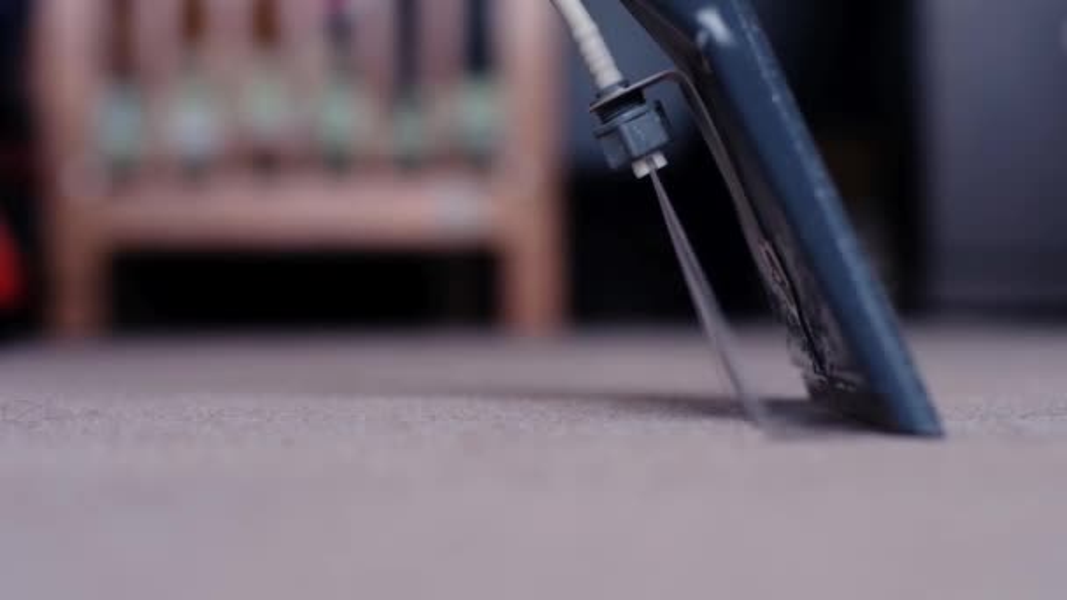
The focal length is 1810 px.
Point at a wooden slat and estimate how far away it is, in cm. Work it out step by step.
Location: (304, 214)
Endpoints: (97, 218), (494, 211)
Apparent size = sqrt((494 - 97)^2 + (218 - 211)^2) = 397 px
Physical size: about 54.0 cm
Distance = focal length * physical size / apparent size = 1810 * 54.0 / 397 = 246.2 cm
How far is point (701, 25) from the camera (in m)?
1.32
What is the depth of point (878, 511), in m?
1.21
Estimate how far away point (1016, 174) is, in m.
2.42
